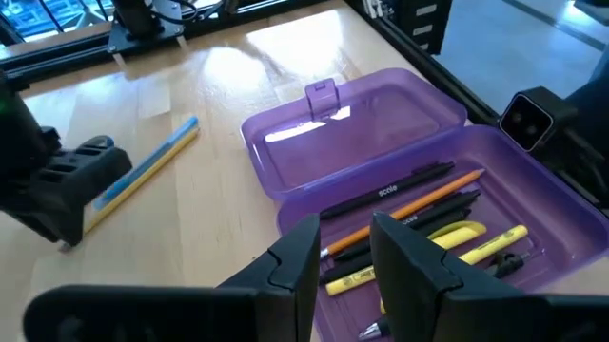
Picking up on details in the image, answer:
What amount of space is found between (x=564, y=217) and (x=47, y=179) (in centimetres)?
40.3

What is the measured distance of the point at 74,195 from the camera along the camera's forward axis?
21.4cm

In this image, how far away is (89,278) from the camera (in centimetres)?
28.2

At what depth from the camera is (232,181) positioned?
1.097 ft

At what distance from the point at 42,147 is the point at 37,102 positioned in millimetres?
342

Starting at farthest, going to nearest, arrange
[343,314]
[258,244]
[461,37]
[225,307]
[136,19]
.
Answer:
[461,37] > [136,19] > [258,244] > [343,314] > [225,307]

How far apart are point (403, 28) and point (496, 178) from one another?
1.548ft

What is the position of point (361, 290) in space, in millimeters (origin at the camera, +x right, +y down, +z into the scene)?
(43, 94, 248)

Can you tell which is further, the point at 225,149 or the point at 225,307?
the point at 225,149

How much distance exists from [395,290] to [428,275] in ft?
0.067

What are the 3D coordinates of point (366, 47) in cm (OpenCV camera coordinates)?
(9.0, -19.2, 46.7)

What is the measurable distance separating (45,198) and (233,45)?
38.7cm

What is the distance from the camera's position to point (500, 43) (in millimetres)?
1828

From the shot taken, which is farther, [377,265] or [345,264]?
[345,264]

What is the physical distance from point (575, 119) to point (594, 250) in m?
0.112

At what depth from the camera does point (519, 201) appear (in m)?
0.272

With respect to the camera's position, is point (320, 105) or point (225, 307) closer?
point (225, 307)

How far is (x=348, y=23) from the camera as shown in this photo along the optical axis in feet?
1.712

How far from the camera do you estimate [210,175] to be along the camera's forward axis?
34.4 cm

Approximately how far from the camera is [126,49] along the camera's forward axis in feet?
1.642

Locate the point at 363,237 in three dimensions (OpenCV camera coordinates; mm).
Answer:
(49, 55, 272)

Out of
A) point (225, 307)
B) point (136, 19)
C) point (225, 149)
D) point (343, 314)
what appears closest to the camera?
point (225, 307)

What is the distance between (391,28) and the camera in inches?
19.06
